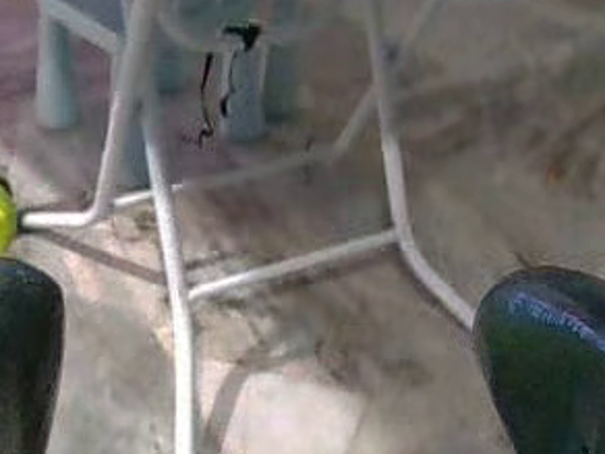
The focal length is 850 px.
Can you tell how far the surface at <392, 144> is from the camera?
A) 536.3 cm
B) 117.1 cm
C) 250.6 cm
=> B
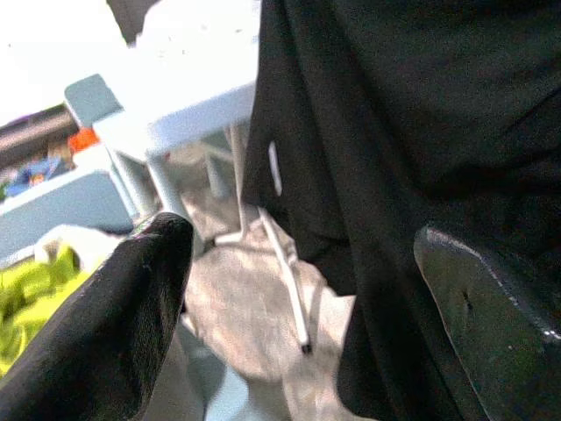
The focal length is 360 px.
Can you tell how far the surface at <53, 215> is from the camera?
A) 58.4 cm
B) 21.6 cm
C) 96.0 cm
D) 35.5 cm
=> A
